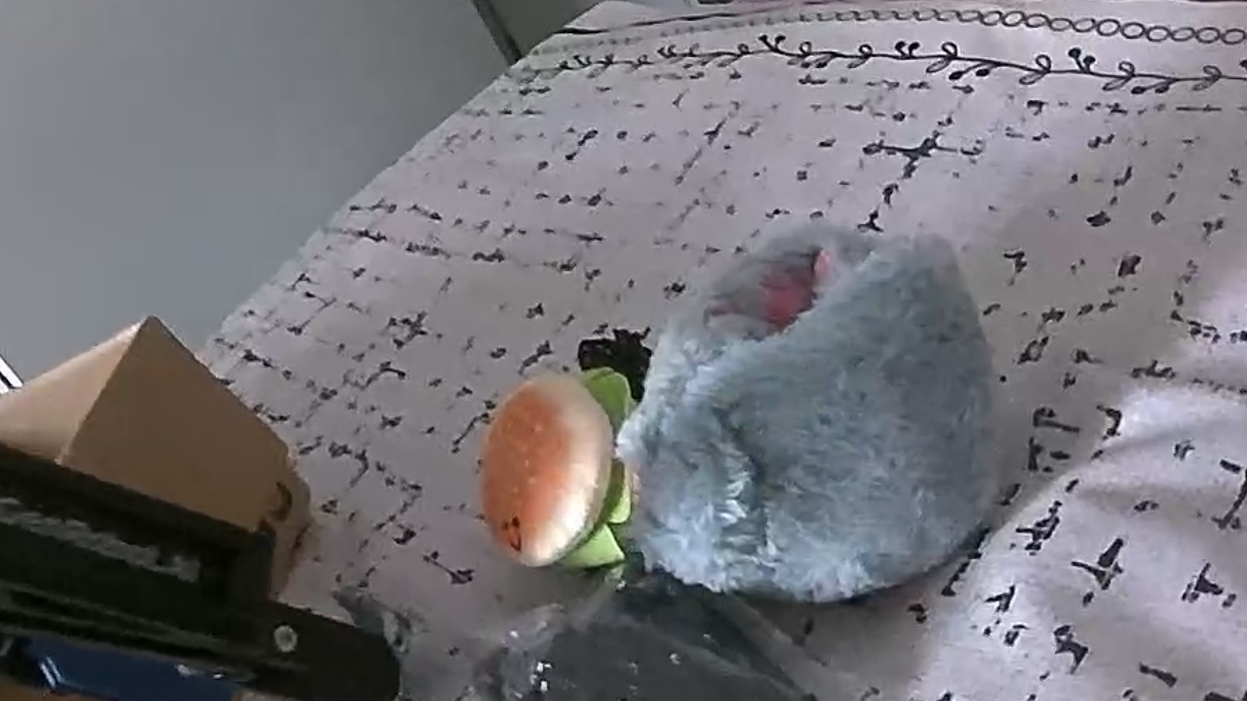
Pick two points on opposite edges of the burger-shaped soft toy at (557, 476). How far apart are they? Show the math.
Actual span ≈ 4.8 cm
Edges: (557, 373), (557, 563)
Span in pixels = 563 - 373 = 190 px
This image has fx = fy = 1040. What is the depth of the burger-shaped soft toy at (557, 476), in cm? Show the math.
Distance from the camera = focal length * actual span / span in pixels = 1040 * 4.8 / 190 = 26.3 cm
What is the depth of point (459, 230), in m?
0.48
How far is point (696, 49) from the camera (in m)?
0.48
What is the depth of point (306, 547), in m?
0.38
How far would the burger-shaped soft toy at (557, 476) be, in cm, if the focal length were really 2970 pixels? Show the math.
Distance from the camera = focal length * actual span / span in pixels = 2970 * 4.8 / 190 = 75.0 cm
